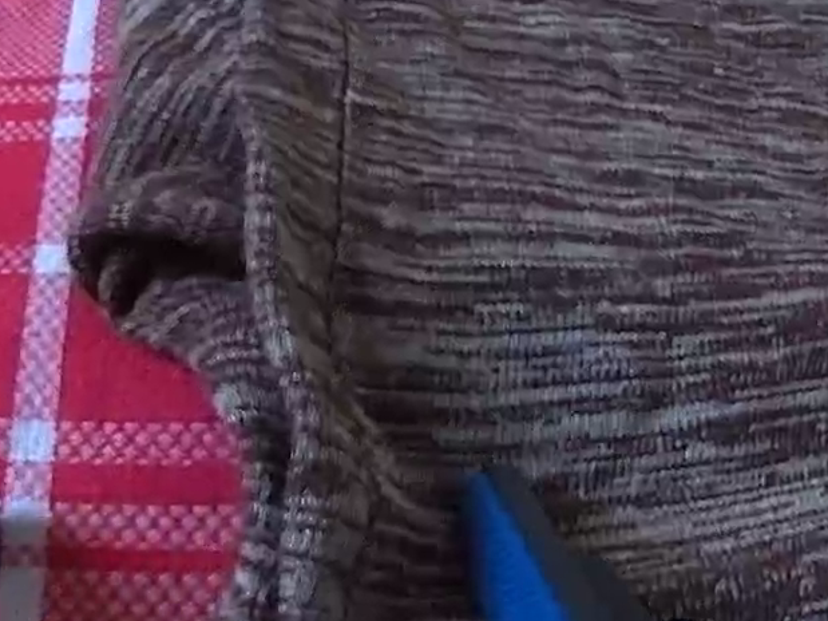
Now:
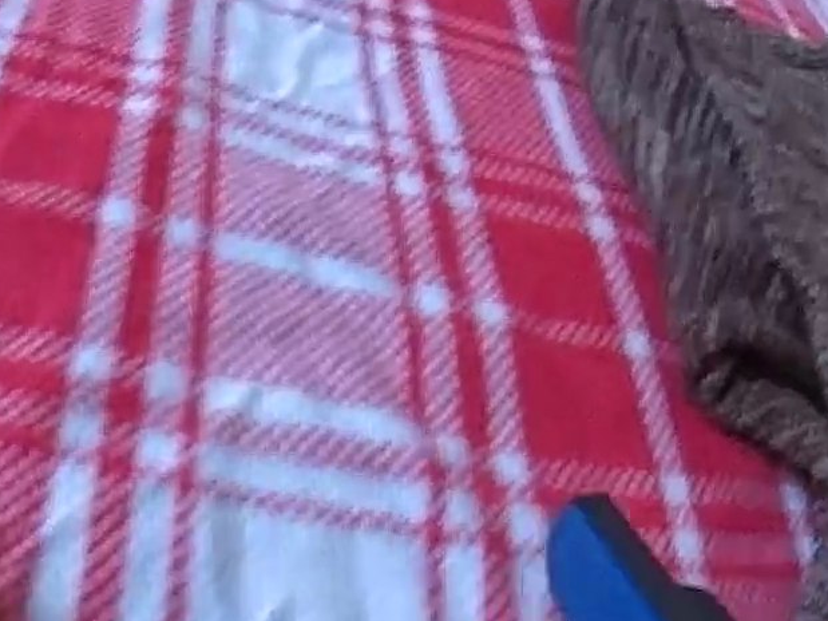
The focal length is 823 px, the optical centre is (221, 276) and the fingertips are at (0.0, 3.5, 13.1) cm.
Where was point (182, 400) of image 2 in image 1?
out of view
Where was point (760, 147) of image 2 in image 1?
out of view
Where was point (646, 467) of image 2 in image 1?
out of view
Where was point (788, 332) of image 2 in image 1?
[216, 200]
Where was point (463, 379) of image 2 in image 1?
out of view
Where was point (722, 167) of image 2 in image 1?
[224, 11]
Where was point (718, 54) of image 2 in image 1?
out of view
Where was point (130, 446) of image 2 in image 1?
out of view
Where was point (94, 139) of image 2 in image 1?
out of view
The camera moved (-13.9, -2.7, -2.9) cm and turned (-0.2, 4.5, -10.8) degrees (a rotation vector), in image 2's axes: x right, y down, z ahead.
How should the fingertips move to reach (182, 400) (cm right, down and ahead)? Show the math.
Match in image 1: out of view, so can't triangulate
Estimated depth ≈ 14.6 cm
Right of the camera = (x - centre x) * depth / focal length = (182 - 221) * 14.6 / 823 = -0.7 cm
Down from the camera = (y - centre y) * depth / focal length = (400 - 276) * 14.6 / 823 = 2.2 cm
Offset = (right, down, depth) - fingertips = (-0.7, 2.2, 14.6) - (0.0, 3.5, 13.1) = (-0.7, -1.3, 1.5) cm
Between the fingers? no
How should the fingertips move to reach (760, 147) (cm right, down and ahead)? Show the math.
Match in image 1: out of view, so can't triangulate
Estimated depth ≈ 21.4 cm
Right of the camera ≈ 16.8 cm
Down from the camera ≈ -4.0 cm
Offset = (right, down, depth) - fingertips = (16.8, -4.0, 21.4) - (0.0, 3.5, 13.1) = (16.8, -7.5, 8.3) cm
Between the fingers? no
